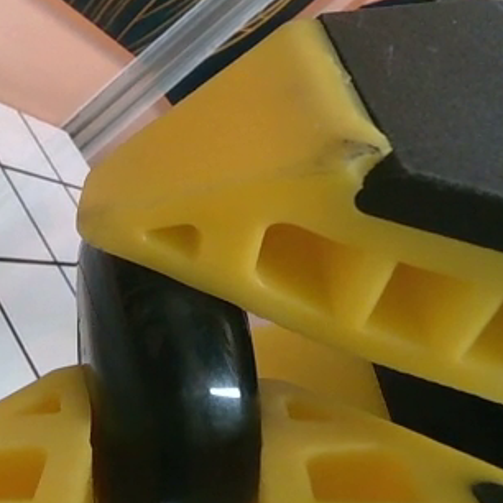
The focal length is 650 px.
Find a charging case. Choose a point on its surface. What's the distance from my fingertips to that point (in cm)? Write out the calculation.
Where the fingertips would meet: at (175, 409), depth ≈ 9.4 cm
Charging case: at (170, 416), depth ≈ 7.1 cm
Forward = object depth − fingertip depth = 7.1 − 9.4 = -2.3 cm
Right of the fingertips ≈ -0.1 cm
Down from the fingertips ≈ -0.8 cm
Distance = √(forward² + right² + down²) = √((-2.3)² + (-0.1)² + (-0.8)²) = 2.4 cm
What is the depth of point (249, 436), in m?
0.074
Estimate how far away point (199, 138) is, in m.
0.078
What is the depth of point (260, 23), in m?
0.770
